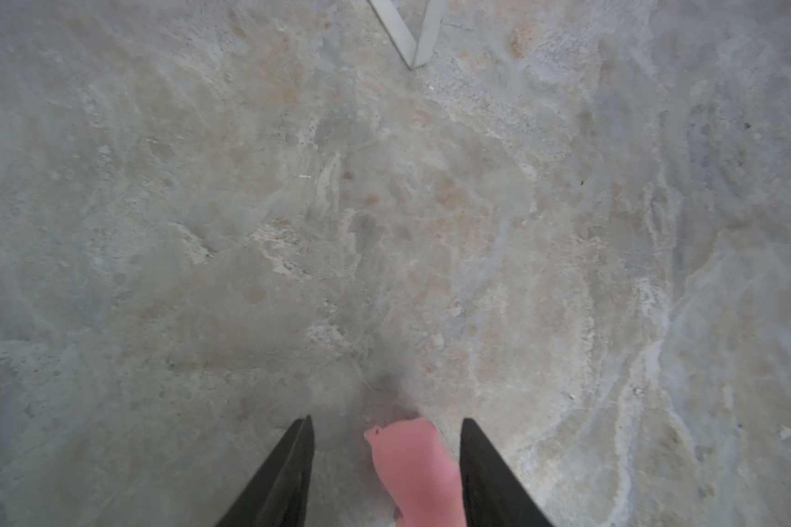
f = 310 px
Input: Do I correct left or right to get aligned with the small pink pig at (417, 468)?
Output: right
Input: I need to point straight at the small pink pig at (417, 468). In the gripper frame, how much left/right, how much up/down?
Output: 12 mm right; 35 mm down
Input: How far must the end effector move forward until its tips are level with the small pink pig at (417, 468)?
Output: 10 mm
